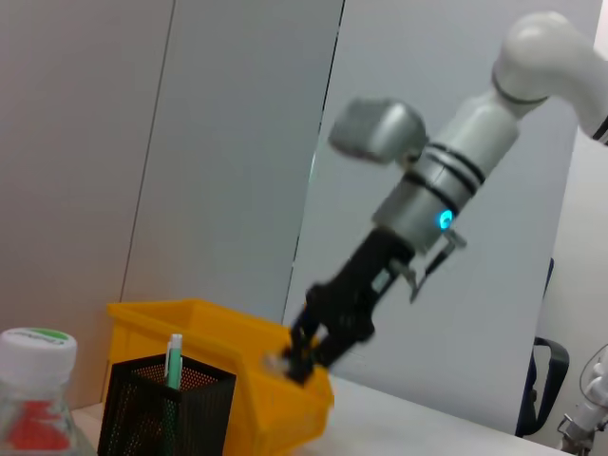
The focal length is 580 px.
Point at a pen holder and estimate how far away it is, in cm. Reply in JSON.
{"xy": [153, 418], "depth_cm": 43.1}
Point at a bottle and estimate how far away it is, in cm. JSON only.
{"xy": [36, 356], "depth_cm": 24.0}
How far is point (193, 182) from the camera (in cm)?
72.7
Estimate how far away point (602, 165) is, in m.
2.37
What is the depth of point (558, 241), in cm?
241.9
